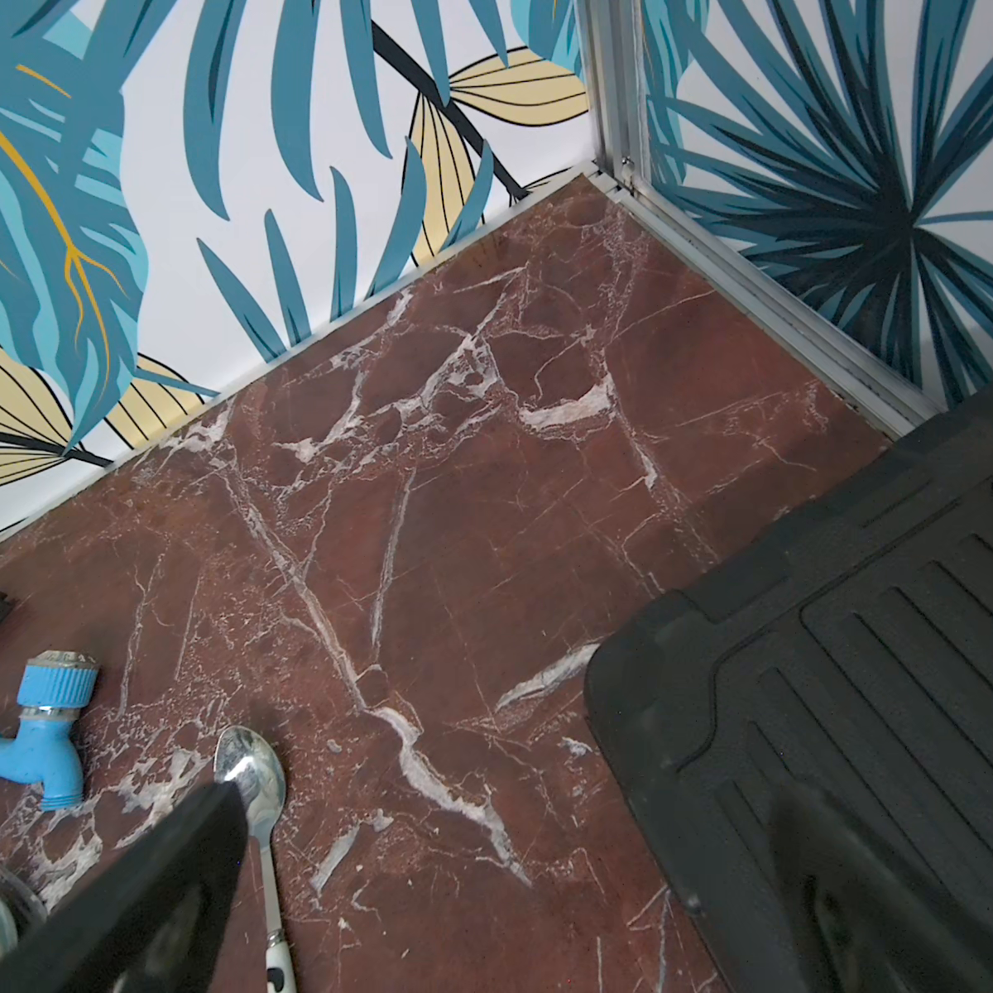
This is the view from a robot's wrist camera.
In the gripper's forward direction, the gap from the tips to the blue plastic tap seen at x=37, y=756 measures 165 millimeters.
Relative to the gripper, the blue plastic tap seen at x=37, y=756 is on the left.
